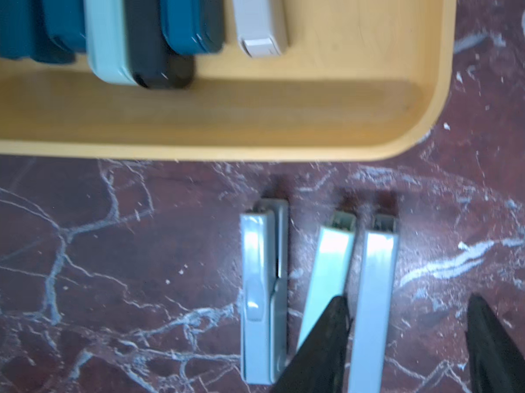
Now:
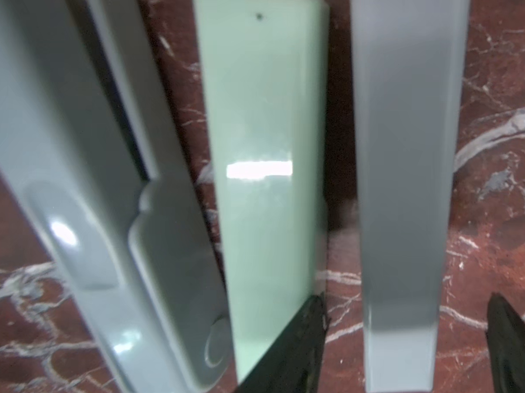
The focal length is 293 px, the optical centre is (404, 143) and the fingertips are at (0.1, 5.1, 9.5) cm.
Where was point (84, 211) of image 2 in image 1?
[262, 288]
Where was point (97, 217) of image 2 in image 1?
[265, 291]
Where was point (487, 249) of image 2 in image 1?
[415, 328]
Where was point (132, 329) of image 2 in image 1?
[259, 342]
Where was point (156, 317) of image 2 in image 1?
[269, 338]
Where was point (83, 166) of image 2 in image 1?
[266, 272]
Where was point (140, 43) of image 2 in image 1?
[287, 224]
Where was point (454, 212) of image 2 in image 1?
[399, 307]
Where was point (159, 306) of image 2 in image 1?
[272, 333]
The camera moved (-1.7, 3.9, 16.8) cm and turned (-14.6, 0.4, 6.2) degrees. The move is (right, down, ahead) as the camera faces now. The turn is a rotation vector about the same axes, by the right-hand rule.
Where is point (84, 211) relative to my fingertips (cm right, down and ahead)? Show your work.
Same point in image 1: (262, 288)
Lens distortion: small
Corrected for the turn = (262, 288) rotated by (14.6, -0.4, -6.2) degrees = (284, 217)
Parallax in x = 284 − 84 = 200 px
Pixels from centre = 284 − 404 = -120 px
Depth = (focal length × move right − pixels from centre × move ahead) / parallax = (293 × (-1.7) − (-120) × 16.8) / 200 = (-498.1 − (-2016)) / 200 = 1517.9 / 200 = 7.6 cm
Right of the camera = (x − centre x) × depth / focal length = (84 − 404) × 7.6 / 293 = -8.3 cm
Down from the camera = (y − centre y) × depth / focal length = (211 − 143) × 7.6 / 293 = 1.8 cm
From the fingertips = (right, down, depth) − fingertips = (-8.3, 1.8, 7.6) − (0.1, 5.1, 9.5) = (-8.4, -3.3, -1.9) cm
Between the fingers? no
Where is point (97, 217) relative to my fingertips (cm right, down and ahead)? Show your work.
Same point in image 1: (265, 291)
Lens distortion: small
Corrected for the turn = (265, 291) rotated by (14.6, -0.4, -6.2) degrees = (287, 219)
Parallax in x = 287 − 97 = 190 px
Pixels from centre = 287 − 404 = -117 px
Depth = (focal length × move right − pixels from centre × move ahead) / parallax = (293 × (-1.7) − (-117) × 16.8) / 190 = (-498.1 − (-1965.6)) / 190 = 1467.5 / 190 = 7.7 cm
Right of the camera ≈ -8.1 cm
Down from the camera ≈ 1.8 cm
From the fingertips = (right, down, depth) − fingertips = (-8.1, 1.8, 7.7) − (0.1, 5.1, 9.5) = (-8.2, -3.3, -1.8) cm
Between the fingers? no
